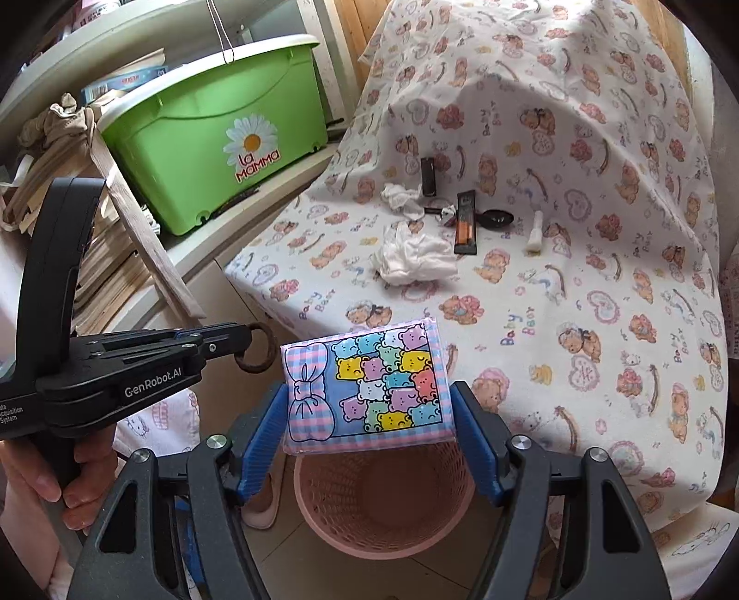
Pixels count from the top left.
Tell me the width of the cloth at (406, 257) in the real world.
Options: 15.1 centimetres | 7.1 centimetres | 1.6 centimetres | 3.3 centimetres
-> 7.1 centimetres
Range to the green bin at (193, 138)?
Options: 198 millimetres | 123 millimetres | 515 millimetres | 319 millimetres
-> 319 millimetres
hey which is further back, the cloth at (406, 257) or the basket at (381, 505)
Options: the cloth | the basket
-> the basket
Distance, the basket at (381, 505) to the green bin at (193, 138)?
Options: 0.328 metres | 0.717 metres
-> 0.717 metres
